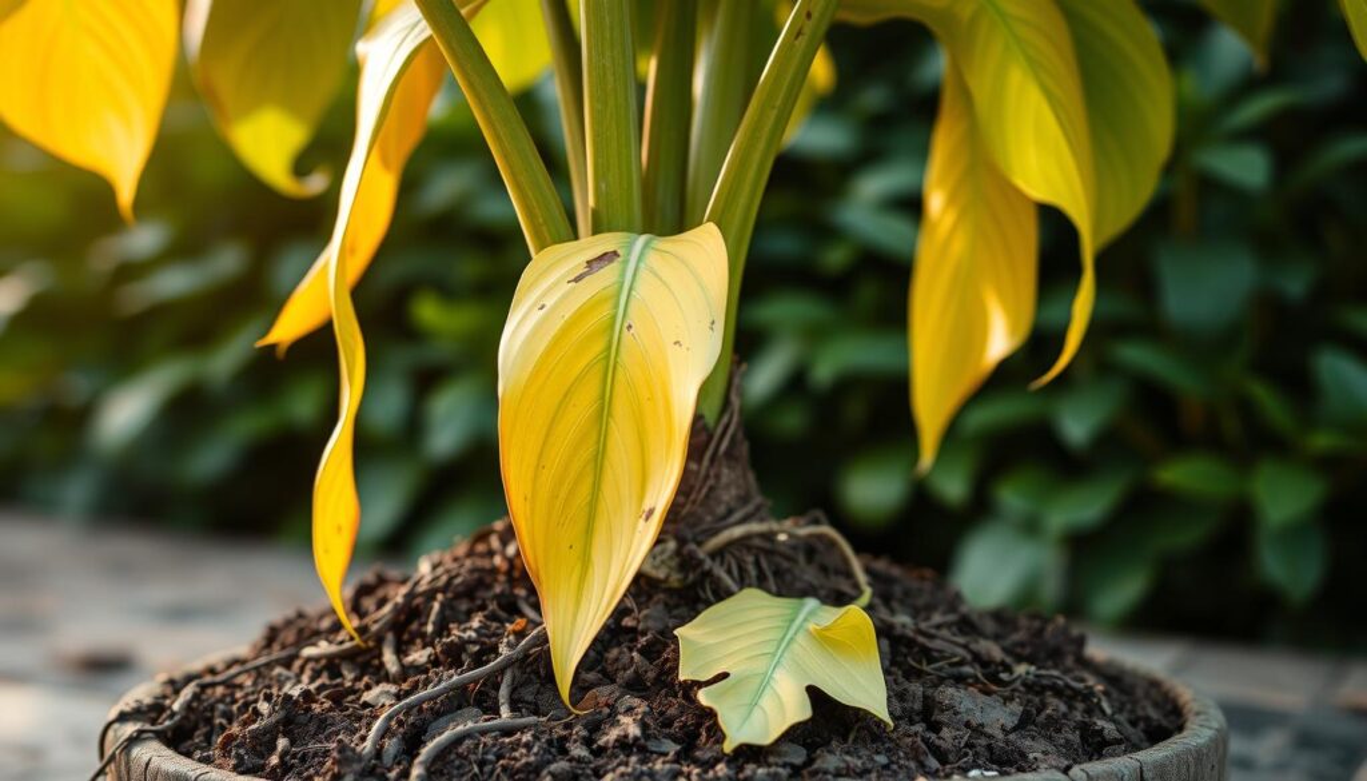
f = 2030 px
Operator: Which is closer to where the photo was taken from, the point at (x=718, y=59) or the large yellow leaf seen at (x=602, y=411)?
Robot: the large yellow leaf seen at (x=602, y=411)
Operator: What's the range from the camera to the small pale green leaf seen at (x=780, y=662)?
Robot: approx. 84.2 centimeters
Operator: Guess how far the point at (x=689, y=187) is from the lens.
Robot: approx. 100.6 centimeters
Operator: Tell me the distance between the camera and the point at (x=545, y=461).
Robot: approx. 81.5 centimeters
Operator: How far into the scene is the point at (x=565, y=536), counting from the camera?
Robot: approx. 80.8 centimeters
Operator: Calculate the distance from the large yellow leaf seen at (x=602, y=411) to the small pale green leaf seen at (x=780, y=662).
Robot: approx. 12.9 centimeters
